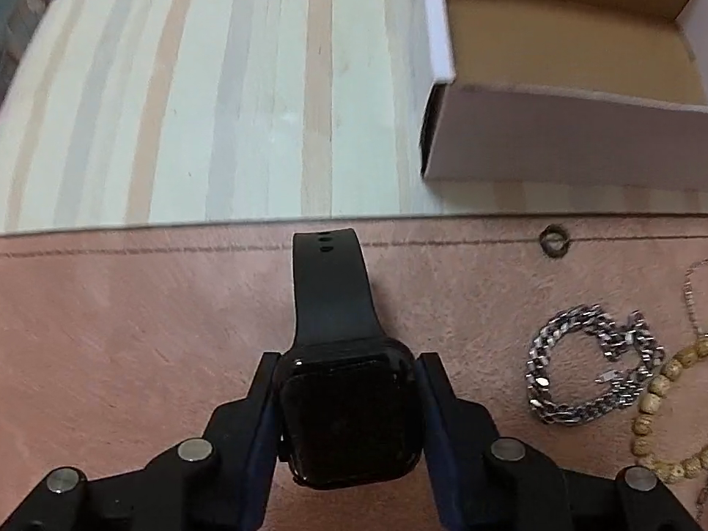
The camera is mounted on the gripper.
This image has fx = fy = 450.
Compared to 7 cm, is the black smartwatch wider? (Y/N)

N

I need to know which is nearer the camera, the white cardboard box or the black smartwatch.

black smartwatch

